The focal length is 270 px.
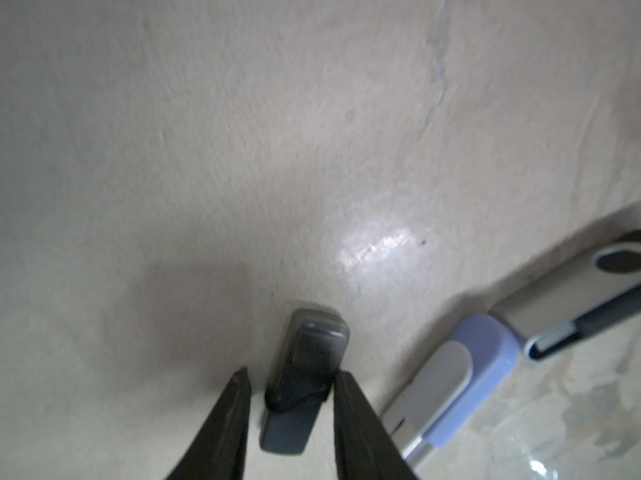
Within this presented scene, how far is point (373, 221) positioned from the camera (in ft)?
0.26

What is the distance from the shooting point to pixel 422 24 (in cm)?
6.5

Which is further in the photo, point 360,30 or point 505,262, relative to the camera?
point 505,262

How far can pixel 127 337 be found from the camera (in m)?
0.08

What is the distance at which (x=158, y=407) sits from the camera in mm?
86

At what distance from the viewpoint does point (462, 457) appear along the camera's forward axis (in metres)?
0.12

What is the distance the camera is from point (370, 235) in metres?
0.08

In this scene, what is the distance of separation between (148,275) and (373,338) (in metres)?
0.07

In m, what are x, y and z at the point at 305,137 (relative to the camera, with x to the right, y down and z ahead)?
(-0.004, -0.025, 0.069)

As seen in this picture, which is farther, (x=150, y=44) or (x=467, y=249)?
(x=467, y=249)

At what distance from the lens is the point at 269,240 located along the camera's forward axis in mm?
75

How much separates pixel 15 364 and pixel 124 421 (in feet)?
0.12

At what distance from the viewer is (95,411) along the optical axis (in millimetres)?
83

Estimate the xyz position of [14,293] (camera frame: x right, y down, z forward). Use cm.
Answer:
(-8.5, 1.4, 6.8)

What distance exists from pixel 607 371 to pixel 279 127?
148mm

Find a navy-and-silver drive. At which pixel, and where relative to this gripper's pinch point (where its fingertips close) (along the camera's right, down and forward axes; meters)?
(609, 286), offset (0.090, -0.036, -0.011)

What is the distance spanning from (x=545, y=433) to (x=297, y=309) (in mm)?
119

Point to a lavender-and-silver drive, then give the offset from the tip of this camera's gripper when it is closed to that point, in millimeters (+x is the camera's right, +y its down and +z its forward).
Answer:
(459, 374), offset (49, -11, -11)
